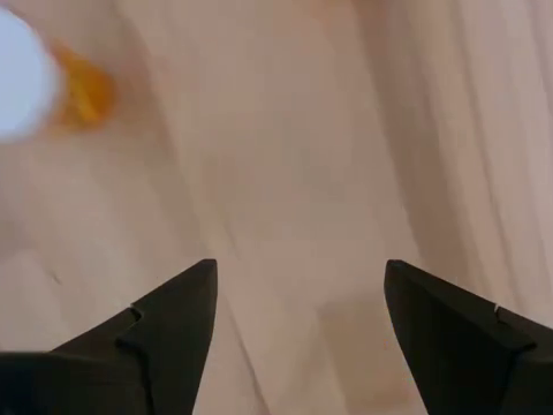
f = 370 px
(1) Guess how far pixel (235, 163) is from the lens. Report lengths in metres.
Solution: It's about 0.201 metres away.
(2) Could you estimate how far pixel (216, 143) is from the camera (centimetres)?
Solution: Its depth is about 19.8 centimetres.
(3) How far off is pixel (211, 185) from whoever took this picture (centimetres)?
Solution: Pixel (211, 185) sits about 20.2 centimetres away.
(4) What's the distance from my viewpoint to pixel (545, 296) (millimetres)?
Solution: About 227 millimetres.
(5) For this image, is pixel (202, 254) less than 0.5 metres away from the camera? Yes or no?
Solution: Yes
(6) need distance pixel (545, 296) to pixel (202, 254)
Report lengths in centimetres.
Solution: Close to 20.7 centimetres.
